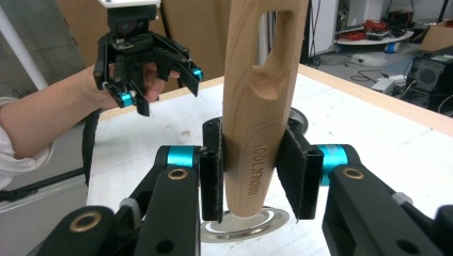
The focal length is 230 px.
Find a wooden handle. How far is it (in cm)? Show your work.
Pixel: (259, 91)
Opposite edges: (223, 102), (288, 109)
Span in the image = √((288 - 223)² + (109 - 102)²) = 65 px
Real span ≈ 2.3 cm
Distance = focal length × real span / span in the image = 230 × 2.3 / 65 = 8.1 cm
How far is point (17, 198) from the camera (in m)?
1.327
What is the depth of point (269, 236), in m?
0.243
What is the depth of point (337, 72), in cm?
214.5
